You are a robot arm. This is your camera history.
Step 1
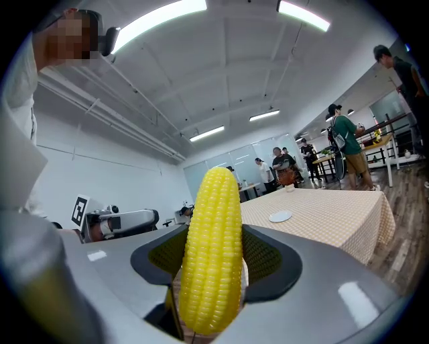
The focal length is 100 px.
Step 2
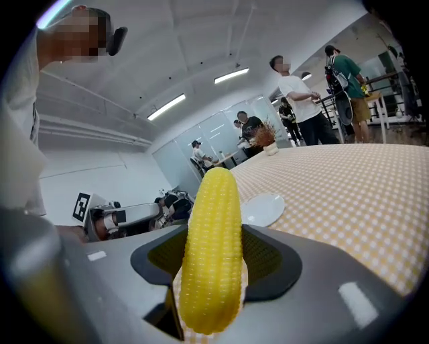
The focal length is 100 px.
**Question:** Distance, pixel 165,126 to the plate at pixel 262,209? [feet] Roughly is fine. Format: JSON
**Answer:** {"value_ft": 13}

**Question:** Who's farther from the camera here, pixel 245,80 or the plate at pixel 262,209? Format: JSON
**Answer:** {"value": "pixel 245,80"}

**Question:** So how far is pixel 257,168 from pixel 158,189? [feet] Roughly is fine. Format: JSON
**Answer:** {"value_ft": 10}

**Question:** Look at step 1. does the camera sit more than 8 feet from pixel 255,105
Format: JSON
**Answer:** {"value": true}

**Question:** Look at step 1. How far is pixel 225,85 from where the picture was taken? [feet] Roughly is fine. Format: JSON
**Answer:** {"value_ft": 8}

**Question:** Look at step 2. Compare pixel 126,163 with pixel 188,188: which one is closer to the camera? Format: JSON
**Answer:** {"value": "pixel 126,163"}

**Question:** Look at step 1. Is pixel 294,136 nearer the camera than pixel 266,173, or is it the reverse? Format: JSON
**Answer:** {"value": "pixel 266,173"}

